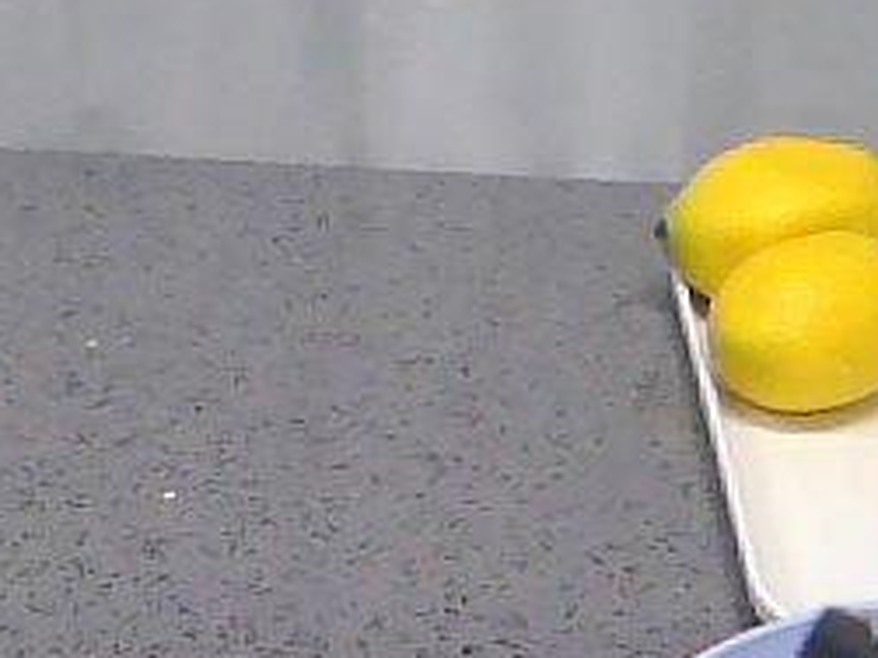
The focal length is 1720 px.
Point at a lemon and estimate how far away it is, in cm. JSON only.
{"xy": [816, 323], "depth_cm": 52.6}
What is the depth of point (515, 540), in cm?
48.8
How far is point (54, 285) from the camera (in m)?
0.624
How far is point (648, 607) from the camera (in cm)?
46.2
